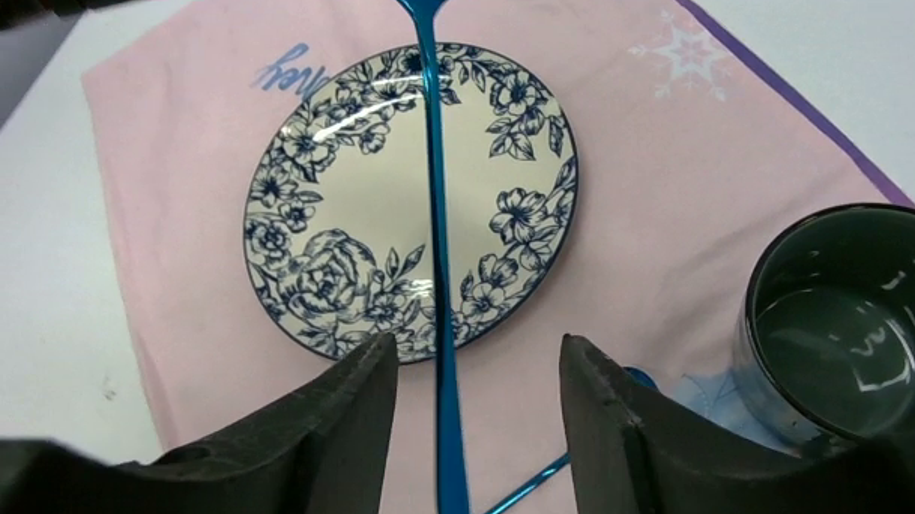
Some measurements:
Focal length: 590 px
Relative to the gripper, how far over to the left or right is the plate seen at <338, 193>?
=> Left 0.092 meters
The pink cloth seen at <676, 161>, left or right of the fingertips, and how much?
=> Right 0.113 meters
How much does the wrist need to advance for the fingertips to be even with the dark mug seen at <849, 319>?
=> Approx. 0.082 meters
how far ahead along the gripper direction is the pink cloth seen at <676, 161>
=> Approx. 0.183 meters
For the dark mug seen at <849, 319>, what's the left/right correction for the gripper?
=> Right 0.177 meters
